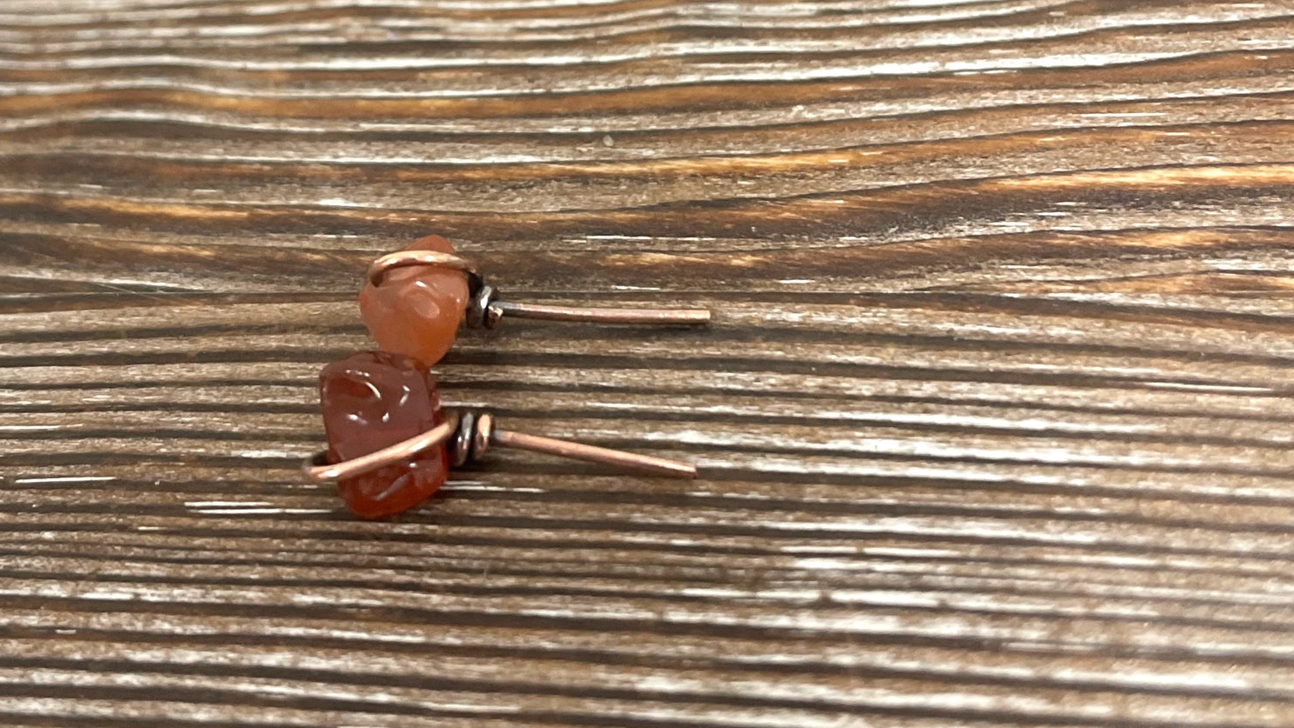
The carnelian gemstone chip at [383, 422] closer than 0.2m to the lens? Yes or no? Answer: yes
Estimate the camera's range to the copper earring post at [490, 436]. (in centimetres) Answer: 12cm
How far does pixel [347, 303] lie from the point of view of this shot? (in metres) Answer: 0.13m
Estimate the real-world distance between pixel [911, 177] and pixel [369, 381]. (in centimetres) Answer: 3cm
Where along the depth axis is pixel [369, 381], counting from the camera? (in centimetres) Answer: 12cm
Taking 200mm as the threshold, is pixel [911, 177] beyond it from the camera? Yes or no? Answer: no
